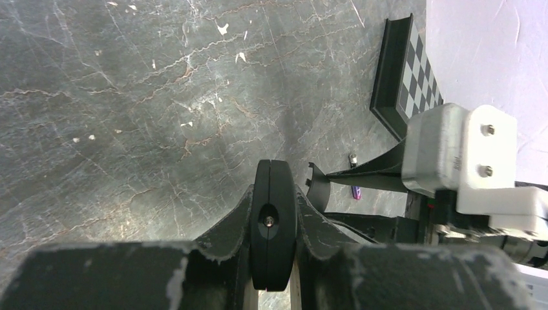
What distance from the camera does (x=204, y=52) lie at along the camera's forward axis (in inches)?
7.73

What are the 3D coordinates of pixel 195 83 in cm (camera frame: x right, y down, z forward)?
(-5.7, -5.0, 19.3)

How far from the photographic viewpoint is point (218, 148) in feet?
0.698

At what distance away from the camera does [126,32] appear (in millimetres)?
157

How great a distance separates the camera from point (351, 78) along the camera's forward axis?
1.209 ft

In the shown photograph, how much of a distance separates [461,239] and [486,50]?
618 millimetres

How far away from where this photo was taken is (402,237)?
175mm

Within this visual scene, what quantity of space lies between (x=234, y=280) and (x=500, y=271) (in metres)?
0.057

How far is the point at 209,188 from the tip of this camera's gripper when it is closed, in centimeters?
7.9

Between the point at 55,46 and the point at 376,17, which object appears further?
the point at 376,17

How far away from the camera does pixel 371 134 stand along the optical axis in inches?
17.14

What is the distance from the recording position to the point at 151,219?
0.582ft

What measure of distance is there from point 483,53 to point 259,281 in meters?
0.740

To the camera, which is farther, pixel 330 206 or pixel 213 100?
pixel 330 206

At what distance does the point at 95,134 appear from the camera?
5.88 inches

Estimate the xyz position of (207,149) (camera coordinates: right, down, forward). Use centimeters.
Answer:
(-5.2, -0.5, 20.6)

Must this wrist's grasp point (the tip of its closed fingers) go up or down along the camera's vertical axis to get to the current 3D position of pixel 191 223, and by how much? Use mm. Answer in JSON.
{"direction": "down", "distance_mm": 30}

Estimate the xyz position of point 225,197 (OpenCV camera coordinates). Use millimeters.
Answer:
(-42, 33, 222)

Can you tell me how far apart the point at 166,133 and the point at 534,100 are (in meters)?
0.736

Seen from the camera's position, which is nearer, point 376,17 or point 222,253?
point 222,253

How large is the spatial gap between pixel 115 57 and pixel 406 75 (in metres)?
0.404

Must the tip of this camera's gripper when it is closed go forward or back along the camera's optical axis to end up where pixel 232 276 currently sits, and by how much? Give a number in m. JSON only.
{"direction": "back", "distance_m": 0.080}

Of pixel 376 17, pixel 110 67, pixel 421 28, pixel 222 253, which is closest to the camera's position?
pixel 222 253

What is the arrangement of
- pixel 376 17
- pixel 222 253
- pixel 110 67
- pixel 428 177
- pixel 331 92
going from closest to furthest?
pixel 222 253 < pixel 428 177 < pixel 110 67 < pixel 331 92 < pixel 376 17

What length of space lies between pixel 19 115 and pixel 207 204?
0.119m

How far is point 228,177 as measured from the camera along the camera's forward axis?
22.3 cm

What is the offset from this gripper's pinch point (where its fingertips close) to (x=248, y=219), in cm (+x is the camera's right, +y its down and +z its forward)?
(-0.9, 0.5, -4.8)
